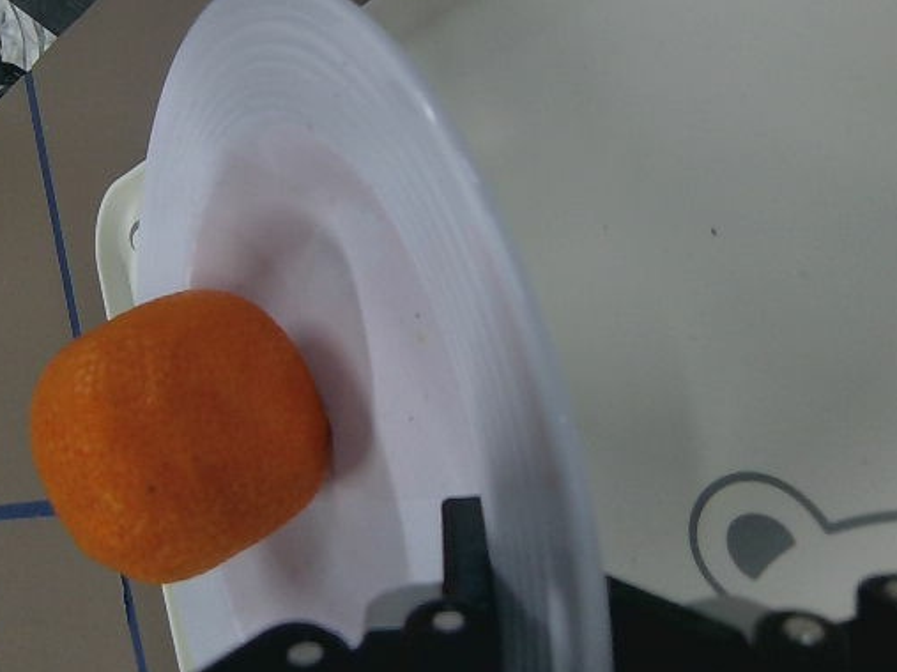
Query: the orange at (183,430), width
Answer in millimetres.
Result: Something like 78 mm.
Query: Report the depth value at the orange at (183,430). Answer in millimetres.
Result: Roughly 213 mm from the viewpoint.
